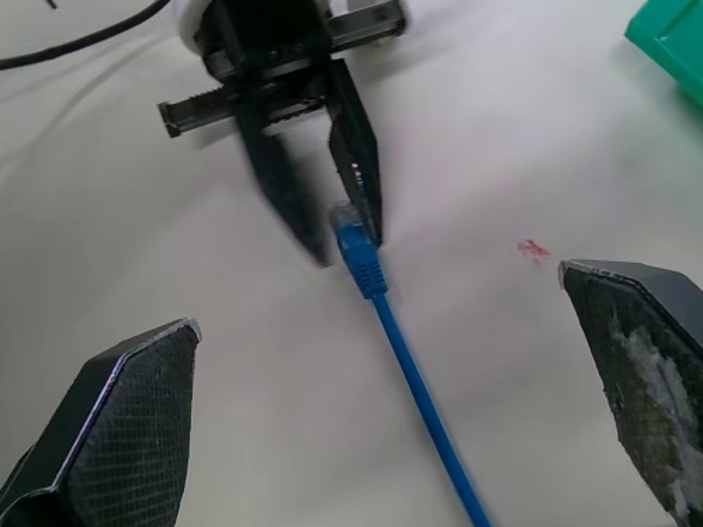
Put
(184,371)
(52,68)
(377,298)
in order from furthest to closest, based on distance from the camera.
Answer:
(52,68) > (377,298) > (184,371)

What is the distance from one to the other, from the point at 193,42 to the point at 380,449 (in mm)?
175

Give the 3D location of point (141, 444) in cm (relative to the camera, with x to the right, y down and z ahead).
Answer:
(-2.9, 2.5, 7.3)

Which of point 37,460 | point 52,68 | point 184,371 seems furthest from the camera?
point 52,68

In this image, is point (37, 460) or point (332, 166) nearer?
point (37, 460)

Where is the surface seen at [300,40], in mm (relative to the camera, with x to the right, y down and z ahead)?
(-20, -86, 215)

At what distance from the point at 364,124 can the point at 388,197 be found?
0.031 metres

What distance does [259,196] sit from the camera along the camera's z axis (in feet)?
0.807

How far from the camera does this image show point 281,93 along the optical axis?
0.229 meters

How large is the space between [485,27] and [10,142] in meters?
0.251

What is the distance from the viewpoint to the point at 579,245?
0.702 feet

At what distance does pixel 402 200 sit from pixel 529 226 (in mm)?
50

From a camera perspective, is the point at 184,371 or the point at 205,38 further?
the point at 205,38

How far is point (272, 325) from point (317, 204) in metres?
0.057

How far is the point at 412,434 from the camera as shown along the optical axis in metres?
0.185

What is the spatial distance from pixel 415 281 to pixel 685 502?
141 millimetres

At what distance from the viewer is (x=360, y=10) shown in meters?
0.251

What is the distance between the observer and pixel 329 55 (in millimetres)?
225

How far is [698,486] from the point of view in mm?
68

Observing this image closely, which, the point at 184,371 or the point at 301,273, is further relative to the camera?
the point at 301,273

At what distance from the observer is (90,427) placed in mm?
65

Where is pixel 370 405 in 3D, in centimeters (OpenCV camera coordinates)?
(0.7, 4.9, 19.2)

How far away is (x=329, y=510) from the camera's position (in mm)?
176
